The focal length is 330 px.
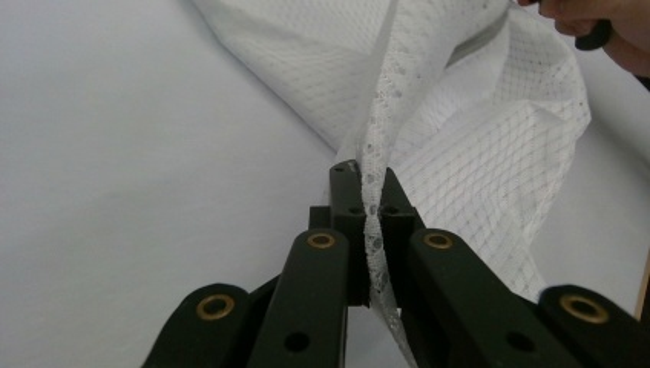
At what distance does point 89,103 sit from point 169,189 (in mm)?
53

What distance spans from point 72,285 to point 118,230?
0.024 meters

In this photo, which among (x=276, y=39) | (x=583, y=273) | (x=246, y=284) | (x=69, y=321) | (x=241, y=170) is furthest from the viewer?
(x=583, y=273)

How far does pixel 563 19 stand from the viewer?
0.884ft

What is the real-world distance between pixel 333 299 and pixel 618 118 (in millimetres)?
438

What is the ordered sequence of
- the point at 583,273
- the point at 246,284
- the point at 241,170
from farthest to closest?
the point at 583,273, the point at 241,170, the point at 246,284

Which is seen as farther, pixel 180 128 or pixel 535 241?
pixel 535 241

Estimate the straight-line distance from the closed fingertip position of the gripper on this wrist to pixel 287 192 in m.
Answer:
0.066

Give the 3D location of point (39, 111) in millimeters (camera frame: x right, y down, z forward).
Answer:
(-120, -31, 139)

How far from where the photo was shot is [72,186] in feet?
0.436

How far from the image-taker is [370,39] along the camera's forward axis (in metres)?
0.241

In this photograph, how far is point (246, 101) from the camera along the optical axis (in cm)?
18.1

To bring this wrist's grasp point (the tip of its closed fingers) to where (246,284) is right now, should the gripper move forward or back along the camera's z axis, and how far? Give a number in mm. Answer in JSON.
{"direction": "forward", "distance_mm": 33}

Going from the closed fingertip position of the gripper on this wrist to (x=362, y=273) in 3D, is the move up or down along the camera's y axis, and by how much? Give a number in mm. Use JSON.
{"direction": "down", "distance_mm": 21}

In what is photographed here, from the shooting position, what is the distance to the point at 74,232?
0.127 metres

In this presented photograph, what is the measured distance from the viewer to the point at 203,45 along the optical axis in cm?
18.4

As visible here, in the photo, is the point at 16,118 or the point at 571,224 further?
the point at 571,224

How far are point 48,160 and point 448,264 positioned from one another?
15.4 centimetres

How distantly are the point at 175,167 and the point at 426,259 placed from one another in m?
0.126

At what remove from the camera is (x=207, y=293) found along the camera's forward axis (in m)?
0.060

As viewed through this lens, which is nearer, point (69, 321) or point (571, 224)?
point (69, 321)

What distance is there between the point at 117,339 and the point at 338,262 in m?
0.102

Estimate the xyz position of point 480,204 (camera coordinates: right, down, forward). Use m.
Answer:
(0.098, 0.013, 0.208)

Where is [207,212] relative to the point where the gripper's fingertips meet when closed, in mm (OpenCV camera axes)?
(-63, 11, 39)

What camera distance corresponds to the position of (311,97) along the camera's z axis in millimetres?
191

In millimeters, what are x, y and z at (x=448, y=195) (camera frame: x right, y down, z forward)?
(74, 7, 201)

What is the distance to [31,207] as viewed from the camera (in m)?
0.124
